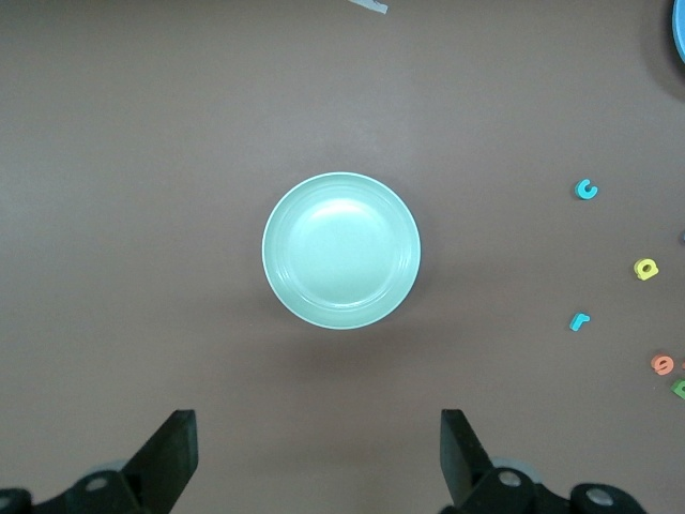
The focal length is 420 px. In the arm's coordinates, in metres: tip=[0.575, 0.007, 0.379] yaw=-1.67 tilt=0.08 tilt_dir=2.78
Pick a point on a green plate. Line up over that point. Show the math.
Green plate: pixel (343, 252)
Spot straight below the gripper: (344, 262)
Error right in the image ≈ -0.001 m
Error up in the image ≈ 0.012 m
Image right, in the arm's axes = (cos(yaw), sin(yaw)) = (cos(-1.67), sin(-1.67)) = (-0.099, -0.995)
Image up, in the arm's axes = (-sin(yaw), cos(yaw)) = (0.995, -0.099)
Move = error right × image right + error up × image up = -0.001 × (-0.099, -0.995) + 0.012 × (0.995, -0.099) = (0.012, 0.000) m
New position = tip + move = (0.575, 0.007) + (0.012, 0.000) = (0.587, 0.007) m
Length of the move = √(0.012² + 0.000²) = 0.012 m
Already lined up (within 0.02 m)? 0.012 < 0.02, so yes
